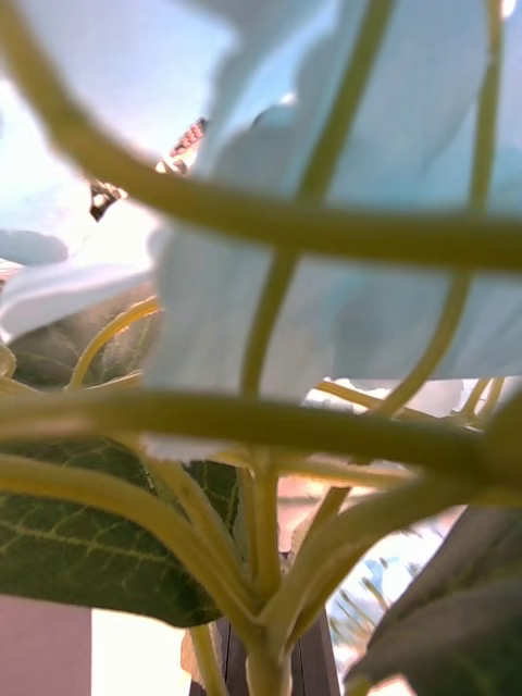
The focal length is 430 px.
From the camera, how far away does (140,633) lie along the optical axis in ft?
1.586
